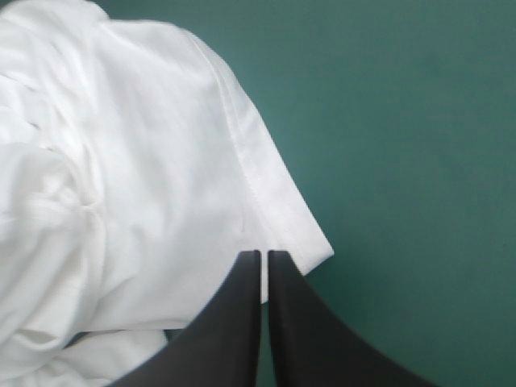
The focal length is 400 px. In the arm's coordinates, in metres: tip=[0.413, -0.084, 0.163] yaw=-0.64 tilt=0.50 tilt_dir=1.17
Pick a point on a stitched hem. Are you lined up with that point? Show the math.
Stitched hem: pixel (258, 185)
Where the gripper would land: (280, 255)
Offset right in the image ~ -0.012 m
Offset up in the image ~ 0.036 m
Image right, in the arm's axes = (cos(yaw), sin(yaw)) = (cos(-0.64), sin(-0.64)) = (0.802, -0.597)
Image up, in the arm's axes = (-sin(yaw), cos(yaw)) = (0.597, 0.802)
Move = offset right * image right + offset up * image up = -0.012 * (0.802, -0.597) + 0.036 * (0.597, 0.802) = (0.012, 0.036) m
Goal = tip + move = (0.413, -0.084) + (0.012, 0.036) = (0.425, -0.048) m
Length of the move = sqrt(0.012**2 + 0.036**2) = 0.038 m
Lined up (within 0.02 m)? 0.038 >= 0.02, so no
